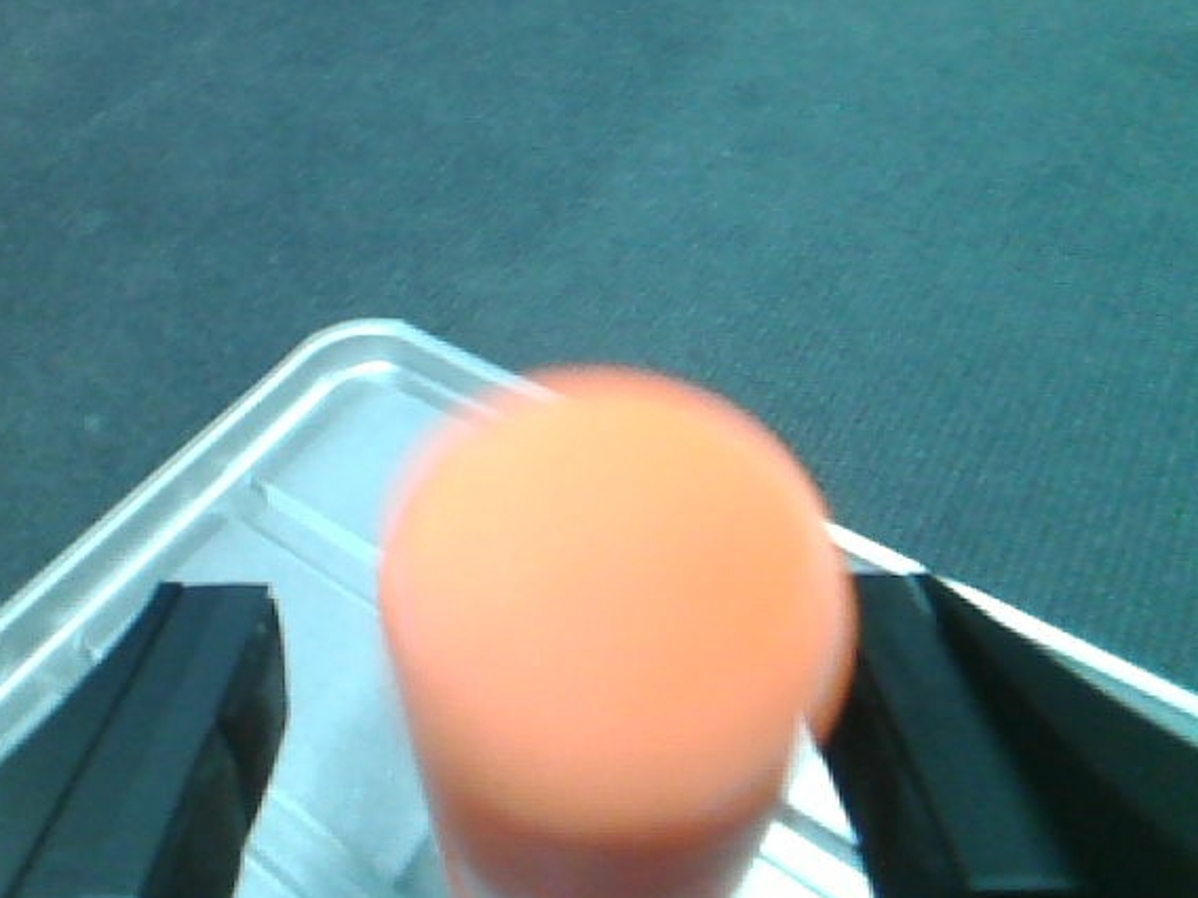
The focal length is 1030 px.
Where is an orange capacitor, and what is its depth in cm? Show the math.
Position in the image: (619, 612)
Opposite edges: (387, 634), (853, 634)
Size in pixels = 853 - 387 = 466 px
True size: about 3.7 cm
Depth = focal length * true size / size in pixels = 1030 * 3.7 / 466 = 8.2 cm
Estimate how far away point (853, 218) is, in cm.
25.4
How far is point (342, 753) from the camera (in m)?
0.169
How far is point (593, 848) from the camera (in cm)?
8.2
